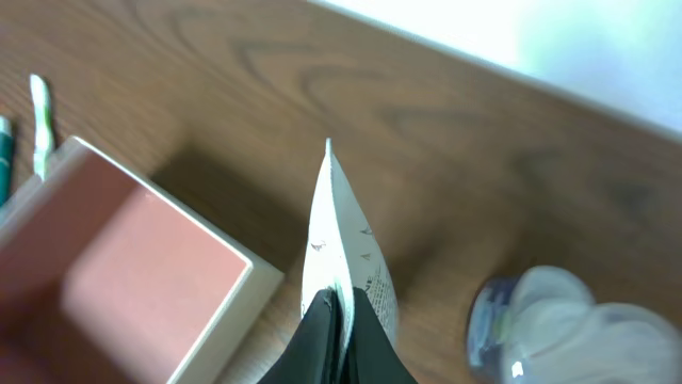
Query: Which is closer: point column 225, row 315, point column 433, row 74?
Result: point column 225, row 315
Query: What's nearer the camera in this picture, point column 94, row 355 or point column 228, row 330?
Result: point column 228, row 330
Query: is point column 435, row 268 nearer to camera compared to point column 22, row 46
Result: yes
Query: how far is it point column 153, row 361 to point column 433, row 74
Result: 15.3in
